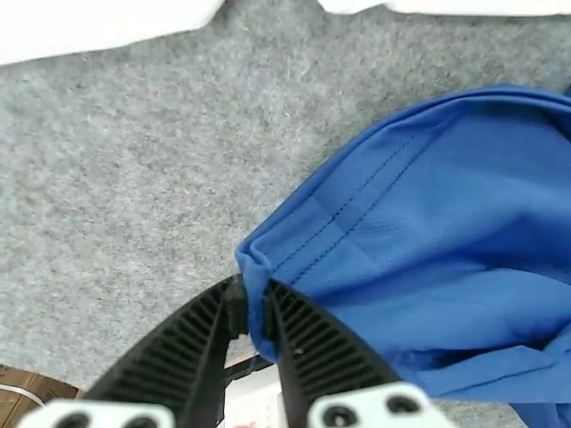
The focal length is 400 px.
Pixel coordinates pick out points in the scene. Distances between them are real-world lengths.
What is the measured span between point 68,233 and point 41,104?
5.8 centimetres

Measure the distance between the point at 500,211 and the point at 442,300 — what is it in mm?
42

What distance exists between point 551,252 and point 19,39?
0.711 ft

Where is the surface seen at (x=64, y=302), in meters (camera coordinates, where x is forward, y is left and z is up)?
(0.203, 0.105, -0.046)

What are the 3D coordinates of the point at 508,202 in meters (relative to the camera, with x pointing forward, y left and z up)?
(0.157, -0.089, 0.003)

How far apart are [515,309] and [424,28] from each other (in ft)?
0.387

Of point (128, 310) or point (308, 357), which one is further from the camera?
point (128, 310)

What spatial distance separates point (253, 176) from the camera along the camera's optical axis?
0.568 feet

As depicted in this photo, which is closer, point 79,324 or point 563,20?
point 563,20

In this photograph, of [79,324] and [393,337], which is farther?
[79,324]

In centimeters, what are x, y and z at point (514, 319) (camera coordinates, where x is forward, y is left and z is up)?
(17.0, -9.9, -4.6)

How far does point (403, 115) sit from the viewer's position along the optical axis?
155 millimetres

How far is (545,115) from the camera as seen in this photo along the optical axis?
0.153 meters

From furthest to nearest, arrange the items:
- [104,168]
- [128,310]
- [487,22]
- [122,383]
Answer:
1. [128,310]
2. [104,168]
3. [487,22]
4. [122,383]

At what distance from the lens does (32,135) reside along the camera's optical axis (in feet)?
0.524

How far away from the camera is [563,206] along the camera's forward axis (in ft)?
0.515

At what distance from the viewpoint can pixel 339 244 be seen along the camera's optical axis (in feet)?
0.531

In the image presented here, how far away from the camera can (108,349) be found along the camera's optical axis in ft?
0.727

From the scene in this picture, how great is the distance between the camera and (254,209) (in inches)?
7.14

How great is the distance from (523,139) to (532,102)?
0.014 m

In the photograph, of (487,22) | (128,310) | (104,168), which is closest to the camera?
(487,22)

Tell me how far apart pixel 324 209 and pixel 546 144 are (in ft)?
0.288

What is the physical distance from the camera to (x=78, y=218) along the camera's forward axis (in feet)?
0.589
